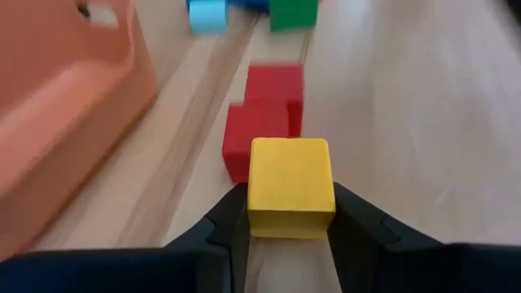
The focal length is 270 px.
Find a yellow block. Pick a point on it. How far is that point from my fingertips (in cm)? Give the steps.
Where the fingertips would meet: at (288, 192), depth ≈ 10.9 cm
Yellow block: at (289, 186), depth ≈ 9.0 cm
Forward = object depth - fingertip depth = 9.0 - 10.9 = -1.9 cm
Right of the fingertips ≈ -0.2 cm
Down from the fingertips ≈ -0.5 cm
Straight-line distance = sqrt(forward^2 + right^2 + down^2) = sqrt((-1.9)^2 + (-0.2)^2 + (-0.5)^2) = 2.0 cm
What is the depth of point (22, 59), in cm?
17.5
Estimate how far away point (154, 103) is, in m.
0.175
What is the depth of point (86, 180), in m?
0.143
